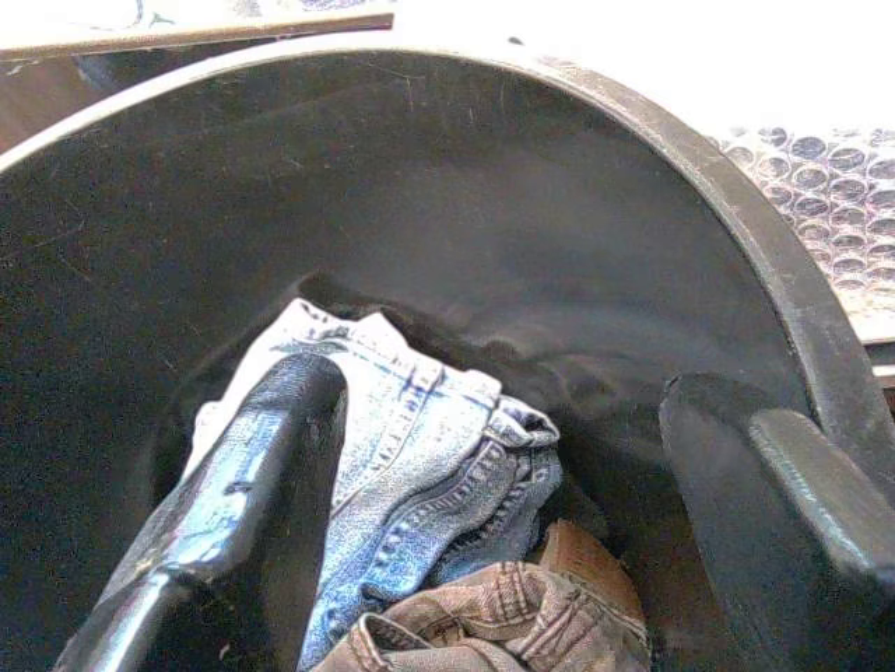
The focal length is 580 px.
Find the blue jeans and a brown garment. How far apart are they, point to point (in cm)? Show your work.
Blue jeans: at (449, 465), depth ~ 31.6 cm
Brown garment: at (513, 616), depth ~ 23.5 cm
Gap across the image ~ 5.1 cm
Depth gap = 31.6 - 23.5 = 8.1 cm
Distance = sqrt(gap across the image**2 + depth gap**2) = sqrt(5.1**2 + 8.1**2) = 9.6 cm
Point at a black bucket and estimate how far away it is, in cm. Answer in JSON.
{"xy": [498, 195], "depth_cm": 23.0}
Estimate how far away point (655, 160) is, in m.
0.137
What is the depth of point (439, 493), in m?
0.302
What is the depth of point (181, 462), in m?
0.339
